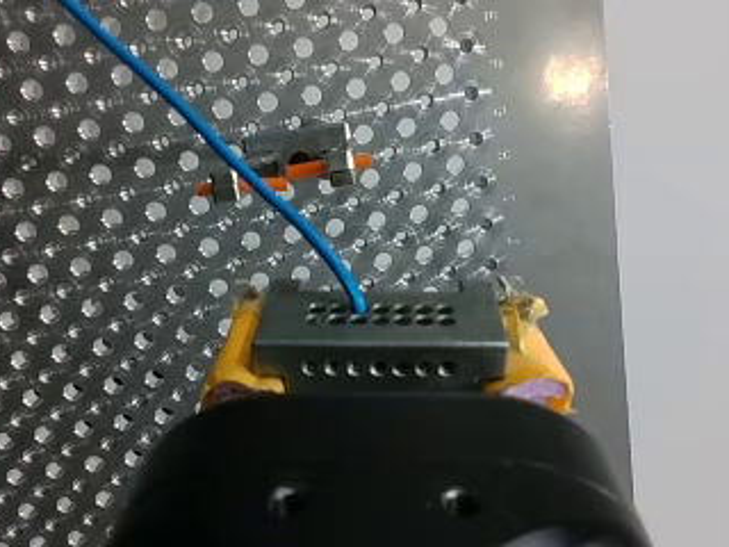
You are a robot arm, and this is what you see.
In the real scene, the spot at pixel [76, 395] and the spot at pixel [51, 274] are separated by 0.06 metres, point to point.
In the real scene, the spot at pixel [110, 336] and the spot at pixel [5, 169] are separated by 0.09 metres, point to point.
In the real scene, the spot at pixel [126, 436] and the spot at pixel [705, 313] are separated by 0.33 metres, point to point.
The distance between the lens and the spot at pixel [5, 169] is 0.32 metres.
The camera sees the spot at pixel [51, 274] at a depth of 0.33 metres.
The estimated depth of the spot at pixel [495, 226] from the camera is 0.36 metres.
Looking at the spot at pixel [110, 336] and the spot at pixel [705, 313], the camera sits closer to the spot at pixel [110, 336].
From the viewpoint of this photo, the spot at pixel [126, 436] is 0.35 metres away.
